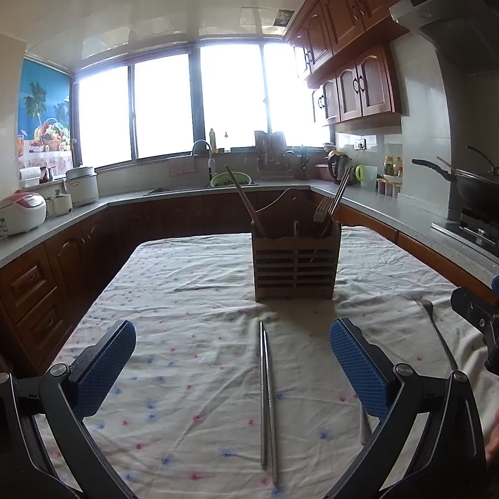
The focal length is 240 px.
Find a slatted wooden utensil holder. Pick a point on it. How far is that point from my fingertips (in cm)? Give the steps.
Where the fingertips would meet: pixel (229, 313), depth ~ 13.1 cm
Slatted wooden utensil holder: pixel (289, 265), depth ~ 37.8 cm
Forward = object depth - fingertip depth = 37.8 - 13.1 = 24.7 cm
Right of the fingertips ~ 9.8 cm
Down from the fingertips ~ -1.2 cm
Total distance = sqrt(forward**2 + right**2 + down**2) = sqrt(24.7**2 + 9.8**2 + (-1.2)**2) = 26.6 cm
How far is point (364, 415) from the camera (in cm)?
17.8
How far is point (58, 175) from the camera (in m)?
1.723
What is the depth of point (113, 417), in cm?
19.4
